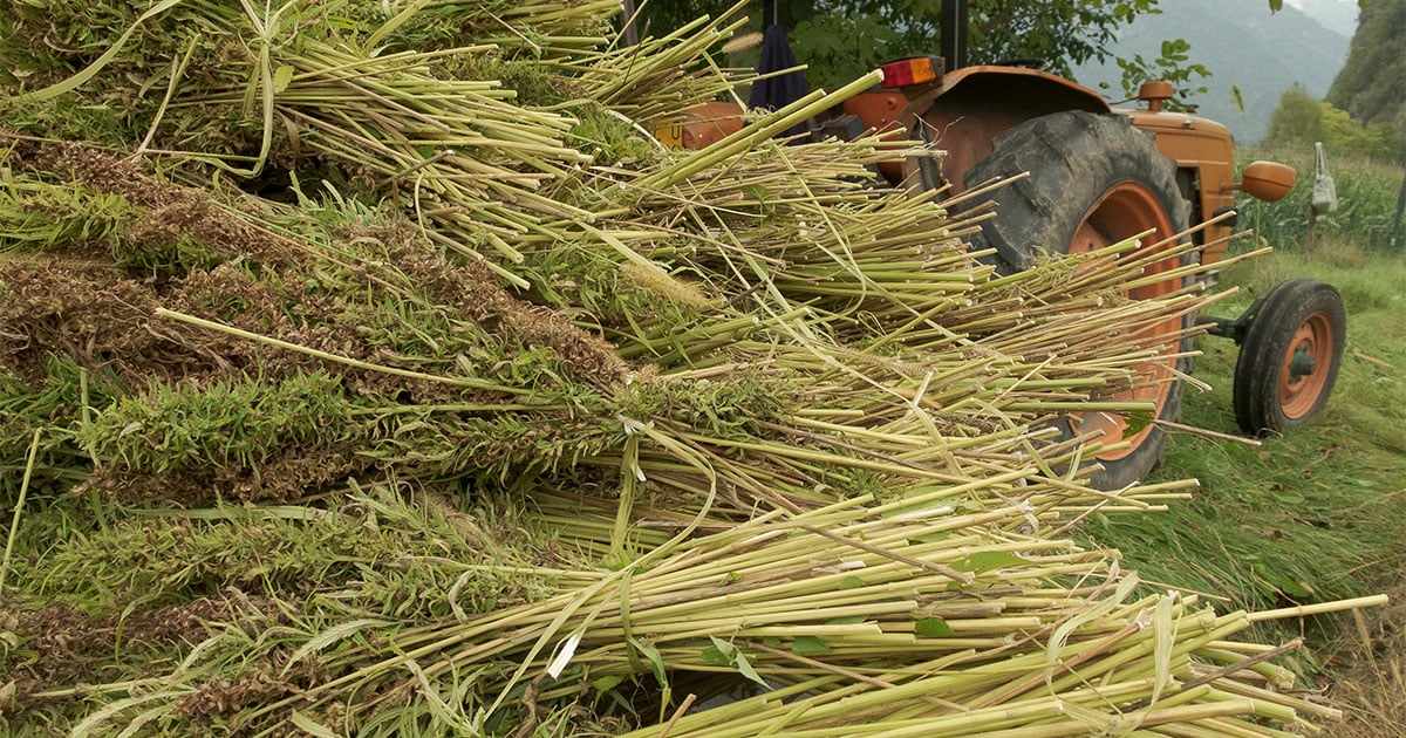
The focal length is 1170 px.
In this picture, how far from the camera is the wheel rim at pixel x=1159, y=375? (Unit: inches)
Around 165 inches

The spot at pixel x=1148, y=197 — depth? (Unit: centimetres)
Around 416 centimetres

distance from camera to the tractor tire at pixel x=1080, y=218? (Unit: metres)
Around 3.79 metres

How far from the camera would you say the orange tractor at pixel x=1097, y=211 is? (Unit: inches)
Around 166 inches

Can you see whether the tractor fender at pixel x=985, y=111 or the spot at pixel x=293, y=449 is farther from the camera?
The tractor fender at pixel x=985, y=111

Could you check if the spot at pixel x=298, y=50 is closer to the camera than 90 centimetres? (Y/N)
N

